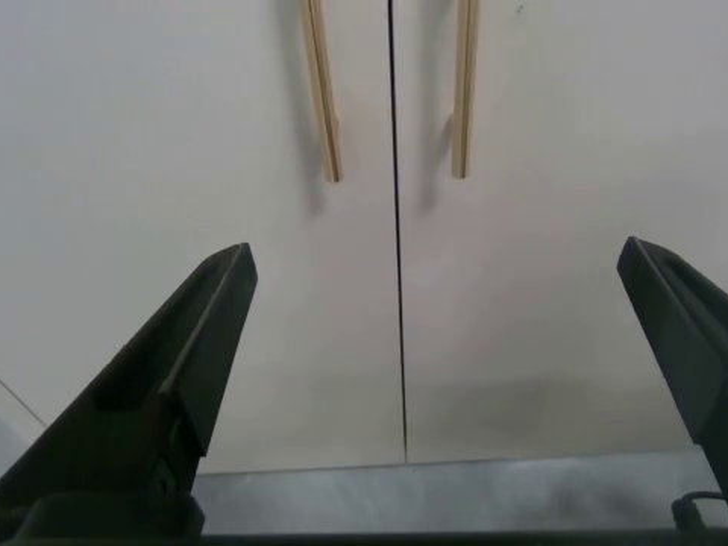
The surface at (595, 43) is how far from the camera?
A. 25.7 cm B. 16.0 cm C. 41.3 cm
A
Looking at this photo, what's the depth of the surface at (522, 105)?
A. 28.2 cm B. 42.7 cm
A
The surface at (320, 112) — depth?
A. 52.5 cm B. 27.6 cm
B
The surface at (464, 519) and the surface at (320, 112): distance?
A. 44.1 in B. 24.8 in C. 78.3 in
B
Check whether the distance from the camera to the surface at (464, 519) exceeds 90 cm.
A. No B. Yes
A
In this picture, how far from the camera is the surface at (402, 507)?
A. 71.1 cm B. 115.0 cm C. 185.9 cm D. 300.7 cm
A
